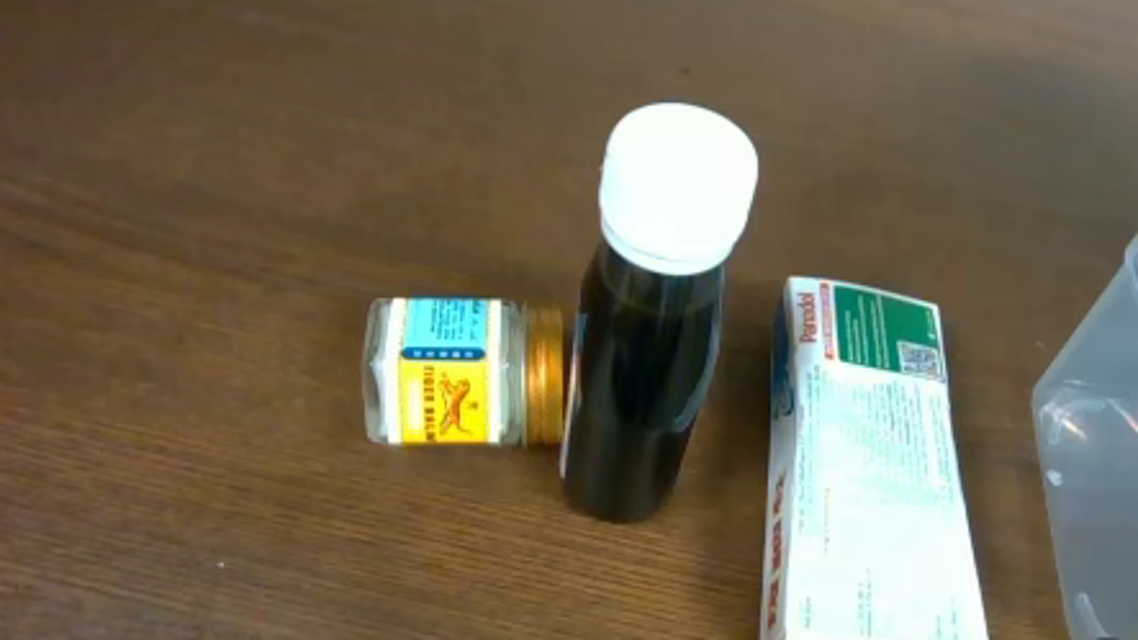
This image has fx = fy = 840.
- width (the white cap at [679, 170]) (centimetres): 3.0
- object width the green label at [890, 340] (centimetres): 3.4
- the small yellow-labelled jar at [461, 353] to the white cap at [679, 170] straight line (centimetres): 8.2
